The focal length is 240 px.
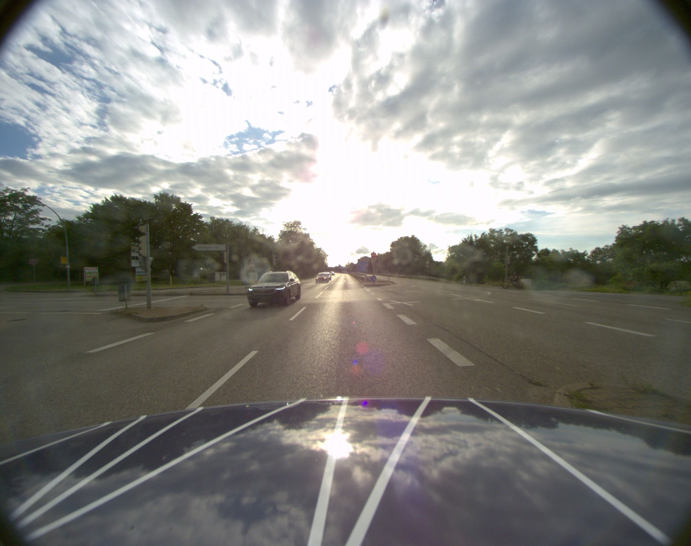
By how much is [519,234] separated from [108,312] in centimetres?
5905

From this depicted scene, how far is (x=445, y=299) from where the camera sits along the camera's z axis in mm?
14060

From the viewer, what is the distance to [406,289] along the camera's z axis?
2081 centimetres

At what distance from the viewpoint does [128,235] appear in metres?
32.9

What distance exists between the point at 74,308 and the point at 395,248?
229 ft

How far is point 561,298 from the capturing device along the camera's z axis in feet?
51.0

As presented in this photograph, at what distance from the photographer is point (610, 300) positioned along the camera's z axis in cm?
1498

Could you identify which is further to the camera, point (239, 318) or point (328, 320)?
point (239, 318)

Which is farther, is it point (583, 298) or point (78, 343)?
point (583, 298)

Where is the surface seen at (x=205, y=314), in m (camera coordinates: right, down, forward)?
(-5.98, 1.66, 10.29)

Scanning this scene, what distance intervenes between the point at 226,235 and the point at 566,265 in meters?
87.8

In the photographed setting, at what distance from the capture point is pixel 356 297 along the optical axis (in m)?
15.3

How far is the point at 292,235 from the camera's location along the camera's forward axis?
66.2 m

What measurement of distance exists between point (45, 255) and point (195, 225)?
2173cm

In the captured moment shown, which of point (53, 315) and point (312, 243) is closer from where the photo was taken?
point (53, 315)

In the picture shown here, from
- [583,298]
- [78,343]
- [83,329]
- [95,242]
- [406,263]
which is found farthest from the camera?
[406,263]

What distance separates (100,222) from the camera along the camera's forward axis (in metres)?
28.0

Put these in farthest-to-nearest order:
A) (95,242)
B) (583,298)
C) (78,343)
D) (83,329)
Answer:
(95,242)
(583,298)
(83,329)
(78,343)

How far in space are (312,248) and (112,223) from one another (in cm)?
5110

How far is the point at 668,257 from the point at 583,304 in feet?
168

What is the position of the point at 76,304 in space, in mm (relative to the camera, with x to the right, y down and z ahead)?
(-16133, 1716, 14456)

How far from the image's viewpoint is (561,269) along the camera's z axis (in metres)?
65.2

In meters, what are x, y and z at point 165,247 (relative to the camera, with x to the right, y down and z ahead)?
(-24.94, -3.95, 33.37)
